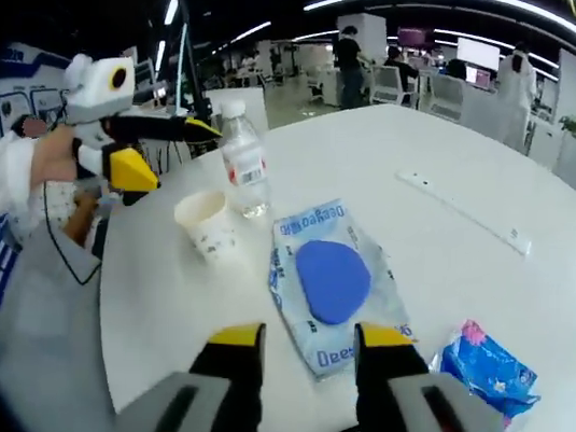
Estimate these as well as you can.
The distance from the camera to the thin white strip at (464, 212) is 29.0 centimeters.
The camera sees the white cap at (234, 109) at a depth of 25.8 centimeters.
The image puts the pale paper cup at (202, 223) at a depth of 23.3 centimeters.
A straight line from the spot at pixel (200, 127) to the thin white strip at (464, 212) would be 40.6 centimeters long.
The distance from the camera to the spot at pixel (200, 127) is 23.3 centimeters.
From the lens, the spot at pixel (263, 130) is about 208.3 centimeters away.
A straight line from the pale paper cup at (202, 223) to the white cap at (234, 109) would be 14.6 centimeters long.
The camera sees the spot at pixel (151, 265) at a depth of 30.2 centimeters.
